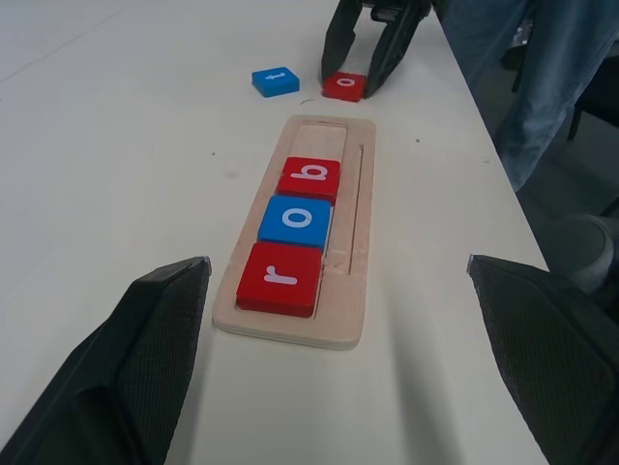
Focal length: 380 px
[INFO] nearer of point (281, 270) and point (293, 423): Point (293, 423).
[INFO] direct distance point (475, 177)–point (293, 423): 178 mm.
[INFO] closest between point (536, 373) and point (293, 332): Point (536, 373).
